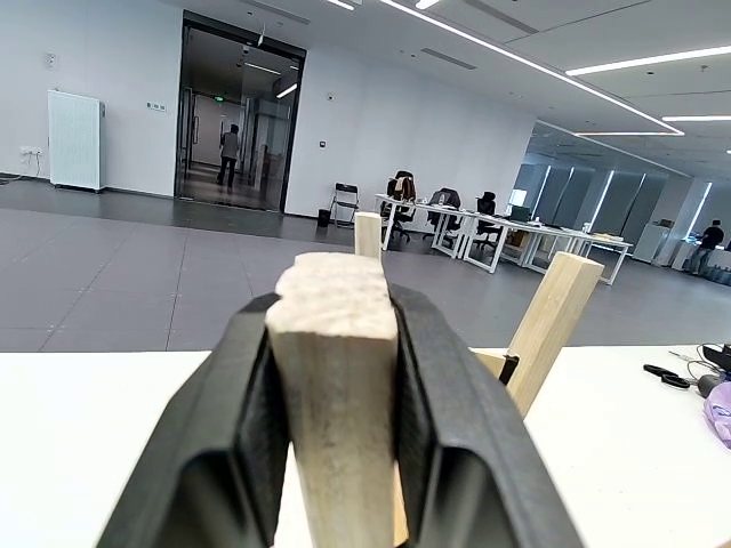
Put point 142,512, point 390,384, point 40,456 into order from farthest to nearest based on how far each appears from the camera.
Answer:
point 40,456, point 390,384, point 142,512

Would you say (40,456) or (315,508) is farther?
(40,456)

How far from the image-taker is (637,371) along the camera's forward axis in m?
0.628

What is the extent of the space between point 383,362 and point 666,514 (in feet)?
1.411

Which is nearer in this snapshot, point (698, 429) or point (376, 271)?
point (376, 271)

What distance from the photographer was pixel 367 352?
0.213ft

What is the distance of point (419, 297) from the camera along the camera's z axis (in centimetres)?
7.8

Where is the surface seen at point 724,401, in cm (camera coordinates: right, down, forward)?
(55.5, 17.5, 52.0)

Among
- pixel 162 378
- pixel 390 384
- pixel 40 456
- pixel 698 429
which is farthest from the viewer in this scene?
pixel 698 429

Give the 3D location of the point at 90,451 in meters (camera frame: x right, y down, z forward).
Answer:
(-0.200, 0.123, 0.256)

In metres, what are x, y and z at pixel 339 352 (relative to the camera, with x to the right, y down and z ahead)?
(-0.004, 0.012, 0.065)

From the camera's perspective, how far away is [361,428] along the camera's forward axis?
0.072 meters

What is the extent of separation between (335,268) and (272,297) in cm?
1.7

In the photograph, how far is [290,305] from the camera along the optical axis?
71 millimetres

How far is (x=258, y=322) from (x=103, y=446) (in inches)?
11.19

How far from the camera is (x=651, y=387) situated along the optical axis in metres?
0.577

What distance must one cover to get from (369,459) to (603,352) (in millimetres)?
783

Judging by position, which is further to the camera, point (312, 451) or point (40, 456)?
point (40, 456)

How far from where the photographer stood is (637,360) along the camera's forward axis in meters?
0.684

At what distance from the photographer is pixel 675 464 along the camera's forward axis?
39.6 centimetres

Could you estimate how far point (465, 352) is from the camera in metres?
0.061

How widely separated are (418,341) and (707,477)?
1.759 feet
